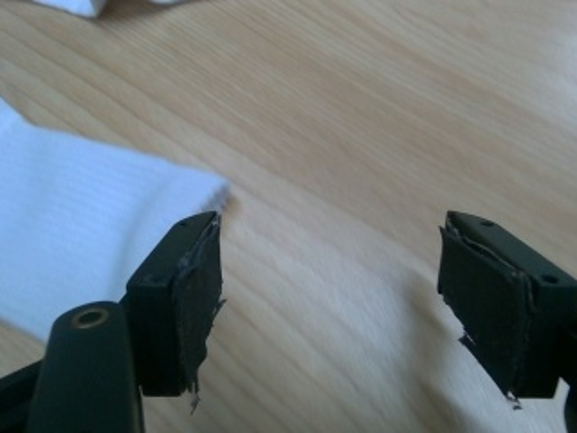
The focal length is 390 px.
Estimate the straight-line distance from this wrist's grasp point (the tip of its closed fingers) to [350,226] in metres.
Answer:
0.025

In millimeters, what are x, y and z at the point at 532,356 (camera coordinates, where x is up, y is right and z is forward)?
(-24, 42, 67)

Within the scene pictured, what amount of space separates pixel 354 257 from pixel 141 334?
0.079 meters

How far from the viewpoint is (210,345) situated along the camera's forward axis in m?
0.123

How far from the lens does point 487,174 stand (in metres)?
0.138

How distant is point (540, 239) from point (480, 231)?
61 millimetres

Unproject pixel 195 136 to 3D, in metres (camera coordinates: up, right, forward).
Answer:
(0.032, -0.037, 0.159)

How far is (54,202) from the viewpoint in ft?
0.471

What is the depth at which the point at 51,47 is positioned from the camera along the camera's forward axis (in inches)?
7.50

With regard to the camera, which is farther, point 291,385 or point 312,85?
point 312,85

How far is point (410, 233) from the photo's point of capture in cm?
13.2

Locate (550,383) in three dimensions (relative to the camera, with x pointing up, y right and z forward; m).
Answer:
(-0.029, 0.046, 0.068)

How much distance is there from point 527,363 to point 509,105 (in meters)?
0.117

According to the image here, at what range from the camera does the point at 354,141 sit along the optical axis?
0.492ft

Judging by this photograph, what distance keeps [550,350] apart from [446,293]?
27mm

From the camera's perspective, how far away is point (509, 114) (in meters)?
0.148

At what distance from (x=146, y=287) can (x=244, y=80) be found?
0.414ft

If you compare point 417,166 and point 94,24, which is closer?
point 417,166

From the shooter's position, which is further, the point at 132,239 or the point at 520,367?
the point at 132,239

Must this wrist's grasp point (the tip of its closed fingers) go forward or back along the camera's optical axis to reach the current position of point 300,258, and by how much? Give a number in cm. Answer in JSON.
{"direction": "forward", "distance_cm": 2.0}

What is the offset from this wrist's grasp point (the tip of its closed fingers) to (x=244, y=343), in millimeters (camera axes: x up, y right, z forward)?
(-33, -25, 10)

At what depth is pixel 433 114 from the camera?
0.498 ft

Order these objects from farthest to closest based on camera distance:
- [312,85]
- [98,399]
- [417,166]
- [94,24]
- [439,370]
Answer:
1. [94,24]
2. [312,85]
3. [417,166]
4. [439,370]
5. [98,399]

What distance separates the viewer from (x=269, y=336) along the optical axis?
122 millimetres

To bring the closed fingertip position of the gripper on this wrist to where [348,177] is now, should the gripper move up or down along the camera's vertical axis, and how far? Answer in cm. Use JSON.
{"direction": "up", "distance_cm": 2.1}

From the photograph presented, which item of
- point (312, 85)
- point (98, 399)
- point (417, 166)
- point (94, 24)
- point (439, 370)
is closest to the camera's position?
point (98, 399)

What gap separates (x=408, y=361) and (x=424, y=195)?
0.056 metres
